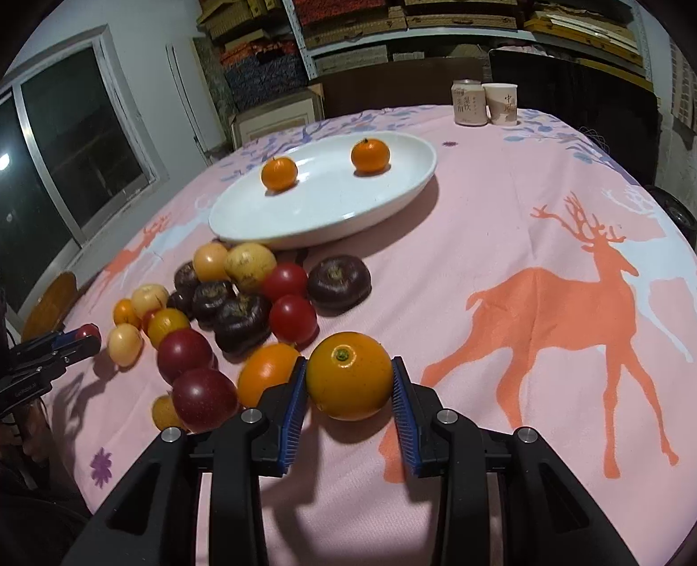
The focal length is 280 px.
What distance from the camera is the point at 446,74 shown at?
970 millimetres

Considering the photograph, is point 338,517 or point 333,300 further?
point 333,300

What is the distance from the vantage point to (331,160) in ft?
1.194

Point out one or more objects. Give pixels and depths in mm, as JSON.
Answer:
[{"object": "orange", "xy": [349, 382], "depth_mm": 98}, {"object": "white plate", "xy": [394, 206], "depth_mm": 203}]

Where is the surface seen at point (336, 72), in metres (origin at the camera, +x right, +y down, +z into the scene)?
(-0.063, -1.099, 1.129)

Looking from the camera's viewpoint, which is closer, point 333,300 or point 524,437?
point 524,437

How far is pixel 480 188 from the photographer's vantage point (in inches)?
9.78

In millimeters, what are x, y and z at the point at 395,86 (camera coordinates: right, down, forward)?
(230, -975, 1096)

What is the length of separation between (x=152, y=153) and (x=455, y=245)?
1.615m

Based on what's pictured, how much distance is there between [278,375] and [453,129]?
0.492 m

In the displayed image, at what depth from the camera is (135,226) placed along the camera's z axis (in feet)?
3.552

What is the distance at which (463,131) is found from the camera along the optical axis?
0.398m

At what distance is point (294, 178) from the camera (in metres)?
0.326

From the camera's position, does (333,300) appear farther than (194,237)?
No

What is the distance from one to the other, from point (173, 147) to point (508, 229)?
166.9cm

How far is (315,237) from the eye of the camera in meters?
0.201

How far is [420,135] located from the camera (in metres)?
0.415

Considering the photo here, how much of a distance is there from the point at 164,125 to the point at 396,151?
1.516 m
